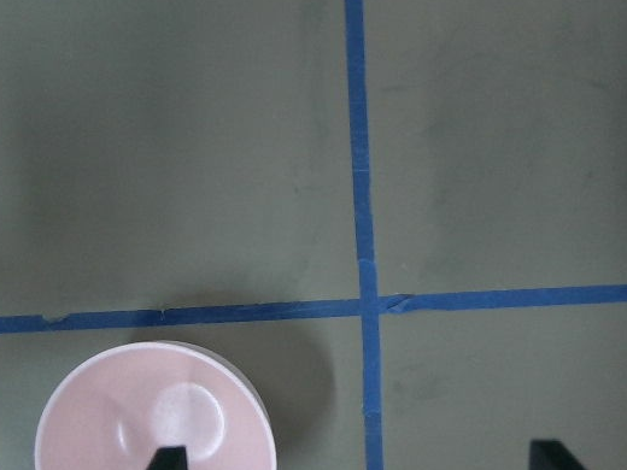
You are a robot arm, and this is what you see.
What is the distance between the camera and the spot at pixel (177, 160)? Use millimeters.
316 mm
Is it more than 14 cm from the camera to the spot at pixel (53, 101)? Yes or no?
yes
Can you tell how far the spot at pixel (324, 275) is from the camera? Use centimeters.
31.6 cm
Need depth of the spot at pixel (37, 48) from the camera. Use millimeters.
317 mm
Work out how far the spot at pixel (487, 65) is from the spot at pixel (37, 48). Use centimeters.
24.9 cm
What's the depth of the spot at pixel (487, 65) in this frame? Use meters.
0.306 m
